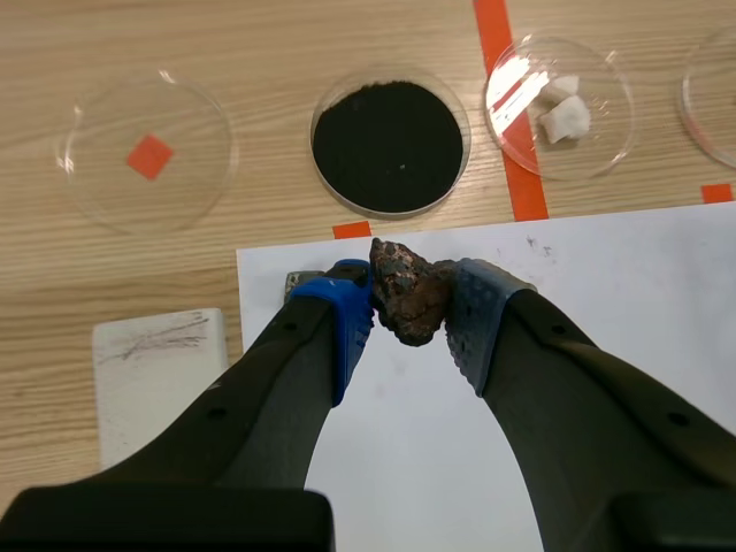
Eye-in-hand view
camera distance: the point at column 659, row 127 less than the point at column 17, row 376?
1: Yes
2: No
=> 2
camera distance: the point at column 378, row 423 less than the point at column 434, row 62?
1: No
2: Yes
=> 2
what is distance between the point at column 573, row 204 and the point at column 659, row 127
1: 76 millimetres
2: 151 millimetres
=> 1
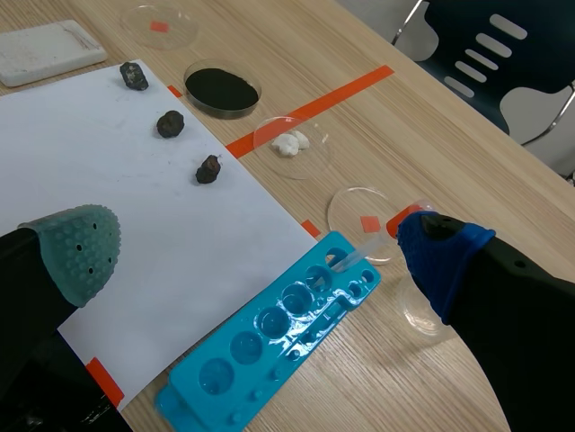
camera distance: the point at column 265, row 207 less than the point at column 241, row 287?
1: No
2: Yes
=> 1
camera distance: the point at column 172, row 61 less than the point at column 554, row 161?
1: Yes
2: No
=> 1
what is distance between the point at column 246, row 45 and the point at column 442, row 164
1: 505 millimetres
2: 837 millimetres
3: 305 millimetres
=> 3
